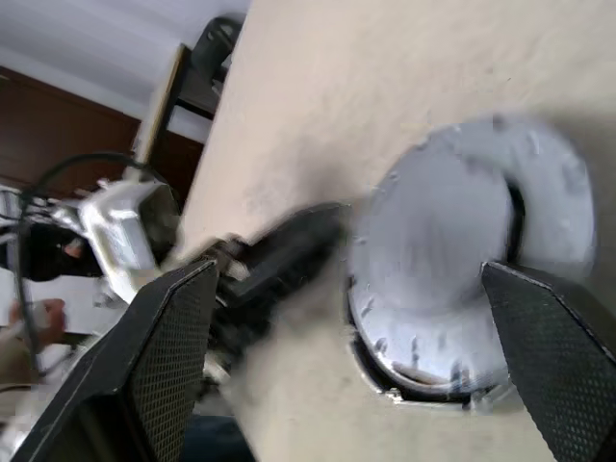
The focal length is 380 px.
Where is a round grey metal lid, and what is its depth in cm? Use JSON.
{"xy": [435, 220], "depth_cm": 11.4}
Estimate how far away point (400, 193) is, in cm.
13.0
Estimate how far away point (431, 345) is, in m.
0.107
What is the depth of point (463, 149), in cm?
11.4
